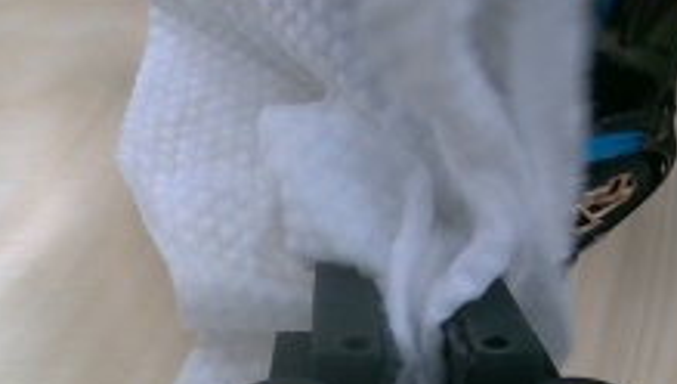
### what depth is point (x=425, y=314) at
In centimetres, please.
approx. 8.7 centimetres

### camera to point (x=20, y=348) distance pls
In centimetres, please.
approx. 11.1 centimetres

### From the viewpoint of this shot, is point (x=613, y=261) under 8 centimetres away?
no

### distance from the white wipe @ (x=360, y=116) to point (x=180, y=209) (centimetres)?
approx. 3.4 centimetres

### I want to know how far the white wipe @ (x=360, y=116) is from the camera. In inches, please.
approx. 4.2 inches

